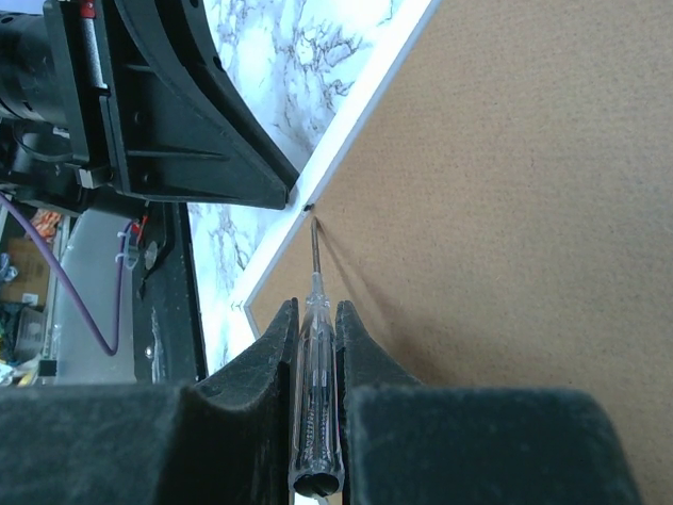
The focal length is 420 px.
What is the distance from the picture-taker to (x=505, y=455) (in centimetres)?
3.0

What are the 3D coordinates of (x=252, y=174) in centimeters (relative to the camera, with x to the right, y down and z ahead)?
(-4.2, -3.9, 20.9)

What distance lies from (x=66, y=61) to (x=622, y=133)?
21.7 cm

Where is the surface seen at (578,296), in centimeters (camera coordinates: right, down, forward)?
(6.7, 1.2, 11.4)

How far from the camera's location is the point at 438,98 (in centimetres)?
16.5

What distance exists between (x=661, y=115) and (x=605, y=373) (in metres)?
0.069

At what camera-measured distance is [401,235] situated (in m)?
0.166

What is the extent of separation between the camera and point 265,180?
0.209 metres

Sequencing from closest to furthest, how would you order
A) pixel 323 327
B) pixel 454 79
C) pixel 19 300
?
pixel 323 327 < pixel 454 79 < pixel 19 300

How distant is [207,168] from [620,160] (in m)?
0.177

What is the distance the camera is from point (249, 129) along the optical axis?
217 millimetres

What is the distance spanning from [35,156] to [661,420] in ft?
1.467

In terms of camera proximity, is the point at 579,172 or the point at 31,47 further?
the point at 31,47

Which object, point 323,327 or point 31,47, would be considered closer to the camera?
point 323,327

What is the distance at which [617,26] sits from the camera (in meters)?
0.120

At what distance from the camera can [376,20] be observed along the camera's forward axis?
240 mm

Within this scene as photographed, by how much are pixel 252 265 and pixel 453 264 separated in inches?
5.08

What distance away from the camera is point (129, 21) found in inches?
6.90

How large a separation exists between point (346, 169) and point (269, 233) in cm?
6.1

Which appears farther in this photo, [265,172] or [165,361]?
[165,361]

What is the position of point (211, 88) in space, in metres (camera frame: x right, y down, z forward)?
(-0.064, -0.084, 0.213)

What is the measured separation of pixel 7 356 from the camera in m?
1.976

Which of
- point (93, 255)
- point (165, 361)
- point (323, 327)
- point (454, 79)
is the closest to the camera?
point (323, 327)
